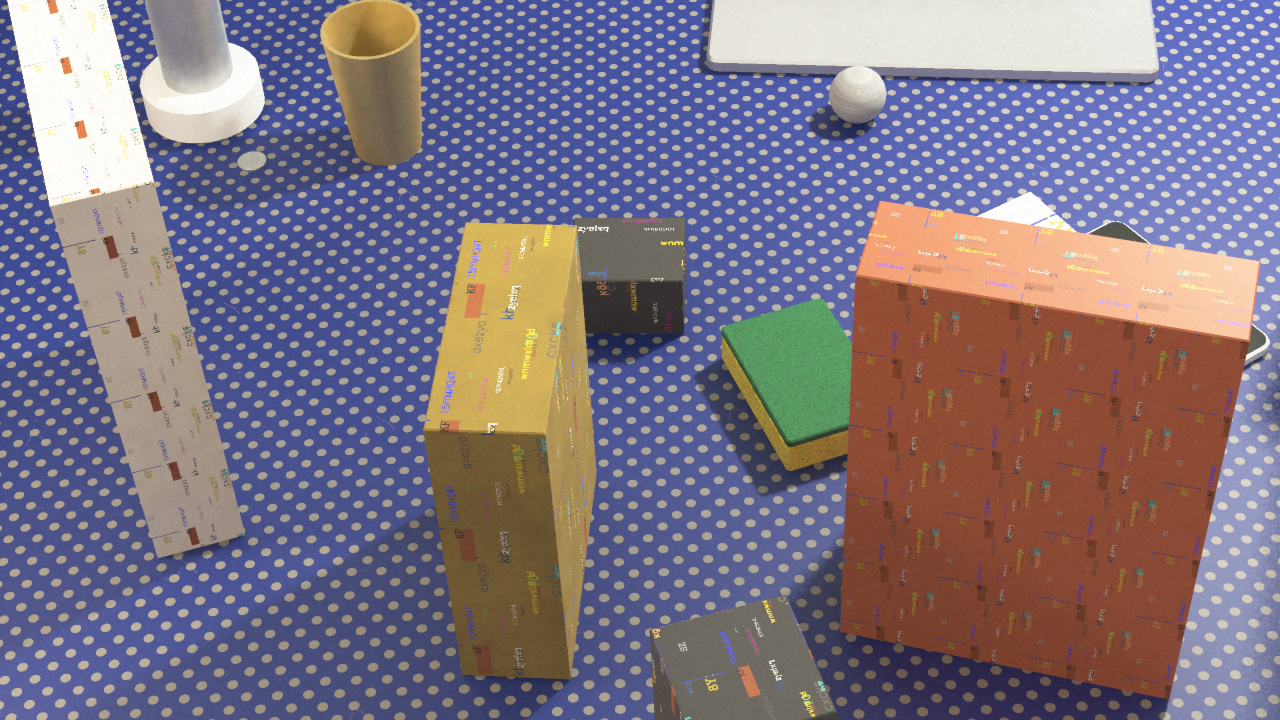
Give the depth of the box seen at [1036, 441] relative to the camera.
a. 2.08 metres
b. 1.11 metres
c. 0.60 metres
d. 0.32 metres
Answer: b
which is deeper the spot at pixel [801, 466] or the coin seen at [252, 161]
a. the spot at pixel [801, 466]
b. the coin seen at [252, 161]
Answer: b
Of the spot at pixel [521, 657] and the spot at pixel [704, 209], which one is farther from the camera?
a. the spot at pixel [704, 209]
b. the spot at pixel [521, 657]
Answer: a
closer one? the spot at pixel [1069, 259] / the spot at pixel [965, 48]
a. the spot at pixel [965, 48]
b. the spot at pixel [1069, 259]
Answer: b
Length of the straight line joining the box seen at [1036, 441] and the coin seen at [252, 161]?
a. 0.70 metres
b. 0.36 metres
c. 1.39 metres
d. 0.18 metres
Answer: a
